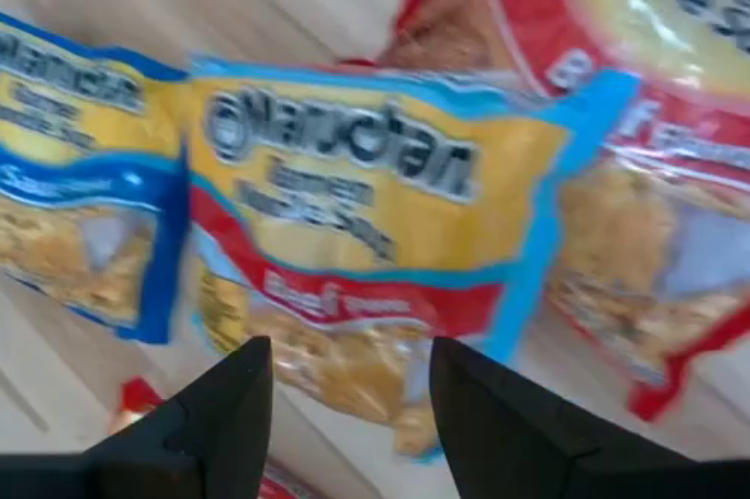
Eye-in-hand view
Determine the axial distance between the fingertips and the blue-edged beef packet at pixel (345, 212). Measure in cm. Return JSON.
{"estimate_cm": 3.4}
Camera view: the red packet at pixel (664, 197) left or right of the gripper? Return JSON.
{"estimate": "right"}
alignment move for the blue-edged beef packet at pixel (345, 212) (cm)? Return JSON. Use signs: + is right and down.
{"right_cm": 0.0, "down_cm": -2.5}
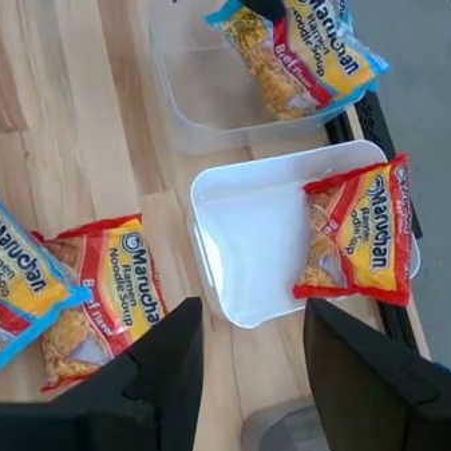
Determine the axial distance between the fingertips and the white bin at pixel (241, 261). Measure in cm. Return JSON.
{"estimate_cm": 30.8}
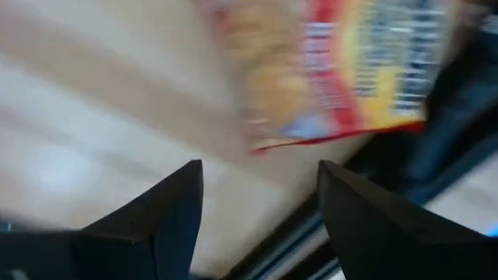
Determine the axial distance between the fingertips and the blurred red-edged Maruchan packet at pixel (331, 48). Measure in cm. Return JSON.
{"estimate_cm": 5.3}
